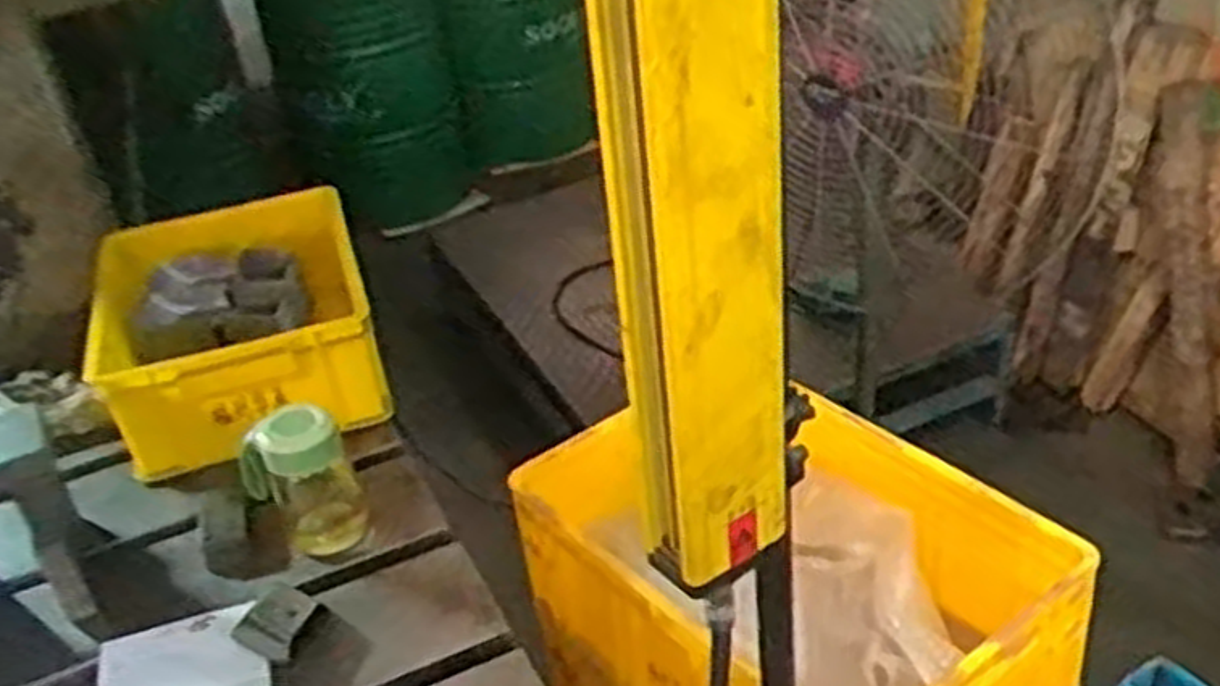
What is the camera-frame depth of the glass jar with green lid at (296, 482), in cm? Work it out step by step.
Edges: (273, 410), (332, 559)
Physical span parallel to the image plane ≈ 14.1 cm
Span in the image = sqrt((332 - 273)^2 + (559 - 410)^2) = 160 px
Focal length ≈ 1190 px
Depth = focal length * physical span / span in the image = 1190 * 14.1 / 160 = 104.9 cm
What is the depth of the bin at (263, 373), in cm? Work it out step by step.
Edges: (81, 379), (369, 301)
Physical span parallel to the image plane ≈ 31.9 cm
Span in the image = sqrt((369 - 81)^2 + (379 - 301)^2) = 298 px
Depth = focal length * physical span / span in the image = 1190 * 31.9 / 298 = 127.4 cm
